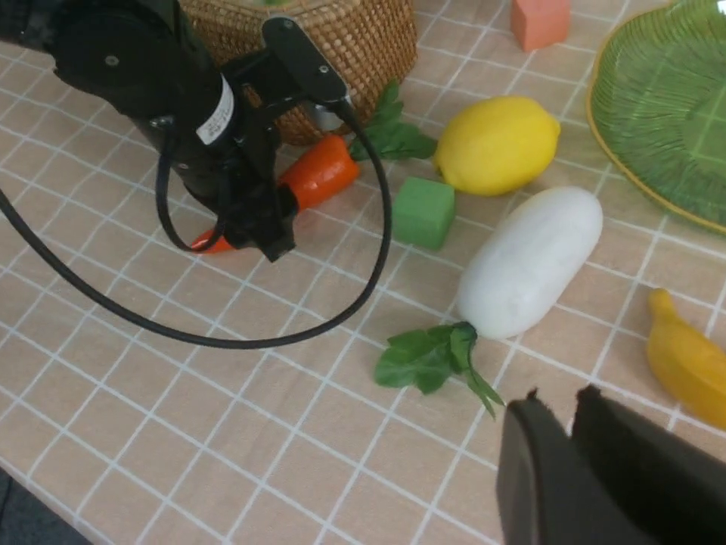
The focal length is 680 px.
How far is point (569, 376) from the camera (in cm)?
42.8
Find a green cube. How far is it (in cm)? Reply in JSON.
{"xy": [423, 209], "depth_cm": 47.4}
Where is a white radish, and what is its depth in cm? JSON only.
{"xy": [523, 267], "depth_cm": 41.8}
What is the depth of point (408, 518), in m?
0.404
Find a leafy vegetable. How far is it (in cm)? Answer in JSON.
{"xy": [426, 356], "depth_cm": 44.0}
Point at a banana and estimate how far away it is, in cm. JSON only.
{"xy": [712, 383], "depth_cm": 37.6}
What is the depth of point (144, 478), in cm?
45.1
